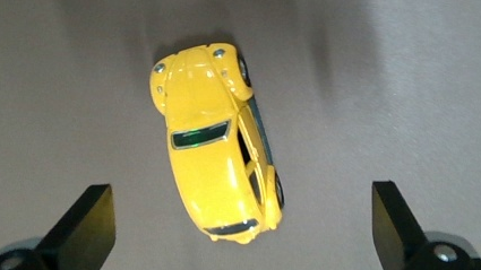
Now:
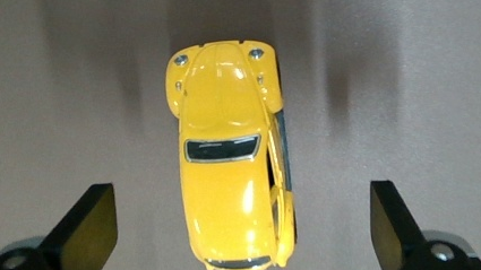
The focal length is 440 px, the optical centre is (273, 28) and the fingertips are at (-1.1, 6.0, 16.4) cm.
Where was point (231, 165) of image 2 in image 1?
[209, 147]
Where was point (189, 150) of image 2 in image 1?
[175, 140]
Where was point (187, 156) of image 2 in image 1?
[174, 145]
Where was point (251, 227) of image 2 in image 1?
[235, 196]
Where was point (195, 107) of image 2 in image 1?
[175, 105]
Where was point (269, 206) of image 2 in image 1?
[246, 177]
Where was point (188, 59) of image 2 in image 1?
[165, 66]
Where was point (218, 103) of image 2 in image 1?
[193, 99]
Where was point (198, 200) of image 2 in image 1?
[188, 179]
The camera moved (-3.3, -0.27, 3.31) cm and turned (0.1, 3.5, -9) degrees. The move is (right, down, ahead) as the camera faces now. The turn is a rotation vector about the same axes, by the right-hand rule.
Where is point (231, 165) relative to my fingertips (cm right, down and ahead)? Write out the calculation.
In image 1: (209, 147)
Lens distortion: small
Corrected for the turn = (209, 147) rotated by (-0.1, -3.5, 9) degrees = (163, 136)
Parallax in x = 163 - 231 = -68 px
Pixels from centre = 163 - 273 = -110 px
Depth = (focal length · move right - pixels from centre · move ahead) / parallax = (440 · (-3.3) - (-110) · 3.31) / (-68) = (-1452 - (-364.1)) / (-68) = -1087.9 / (-68) = 16.0 cm
Right of the camera = (x - centre x) · depth / focal length = (231 - 273) · 16.0 / 440 = -1.5 cm
Down from the camera = (y - centre y) · depth / focal length = (165 - 28) · 16.0 / 440 = 5.0 cm
Offset = (right, down, depth) - fingertips = (-1.5, 5.0, 16.0) - (-1.1, 6.0, 16.4) = (-0.4, -1.0, -0.4) cm
Would the fingertips close on that exact spot? maybe
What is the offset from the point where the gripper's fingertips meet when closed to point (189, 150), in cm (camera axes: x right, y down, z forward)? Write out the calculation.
In image 1: (175, 140)
Lens distortion: small
Corrected for the turn = (175, 140) rotated by (-0.1, -3.5, 9) degrees = (130, 124)
Parallax in x = 130 - 189 = -59 px
Pixels from centre = 130 - 273 = -143 px
Depth = (focal length · move right - pixels from centre · move ahead) / parallax = (440 · (-3.3) - (-143) · 3.31) / (-59) = (-1452 - (-473.33)) / (-59) = -978.67 / (-59) = 16.6 cm
Right of the camera = (x - centre x) · depth / focal length = (189 - 273) · 16.6 / 440 = -3.2 cm
Down from the camera = (y - centre y) · depth / focal length = (150 - 28) · 16.6 / 440 = 4.6 cm
Offset = (right, down, depth) - fingertips = (-3.2, 4.6, 16.6) - (-1.1, 6.0, 16.4) = (-2.1, -1.4, 0.2) cm
Would the fingertips close on that exact spot? maybe
